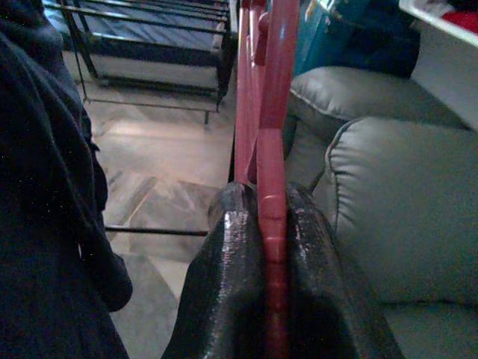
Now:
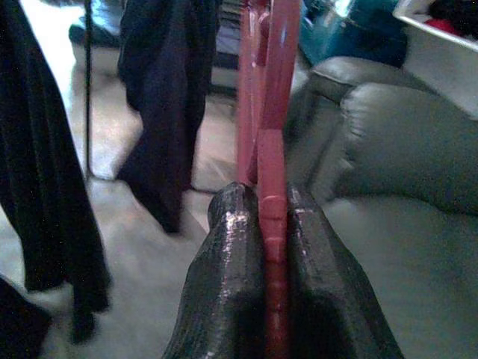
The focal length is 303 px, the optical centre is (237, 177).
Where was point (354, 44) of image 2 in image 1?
[344, 46]
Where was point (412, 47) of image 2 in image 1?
[426, 49]
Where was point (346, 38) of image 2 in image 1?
[331, 39]
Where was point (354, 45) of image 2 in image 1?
[344, 47]
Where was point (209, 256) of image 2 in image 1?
on the gripper
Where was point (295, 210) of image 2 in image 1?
on the gripper
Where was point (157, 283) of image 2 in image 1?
out of view
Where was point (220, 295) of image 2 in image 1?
on the gripper
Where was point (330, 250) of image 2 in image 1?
on the gripper
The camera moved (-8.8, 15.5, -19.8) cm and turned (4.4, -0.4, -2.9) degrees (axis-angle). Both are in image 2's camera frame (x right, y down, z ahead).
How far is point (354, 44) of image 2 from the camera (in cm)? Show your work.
In image 1: (344, 46)
Lens distortion: small
Corrected for the turn = (344, 46) rotated by (-4.4, 0.4, 2.9) degrees = (349, 78)
Parallax in y = 78 - 44 = 34 px
Pixels from centre = 78 - 177 = -99 px
Depth = (focal length * move down - pixels from centre * move ahead) / parallax = (303 * 15.5 - (-99) * (-19.8)) / 34 = (4696.5 - 1960.2) / 34 = 2736.3 / 34 = 80.5 cm
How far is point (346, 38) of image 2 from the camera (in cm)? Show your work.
In image 1: (331, 39)
Lens distortion: small
Corrected for the turn = (331, 39) rotated by (-4.4, 0.4, 2.9) degrees = (337, 71)
Parallax in y = 71 - 38 = 33 px
Pixels from centre = 71 - 177 = -106 px
Depth = (focal length * move down - pixels from centre * move ahead) / parallax = (303 * 15.5 - (-106) * (-19.8)) / 33 = (4696.5 - 2098.8) / 33 = 2597.7 / 33 = 78.7 cm
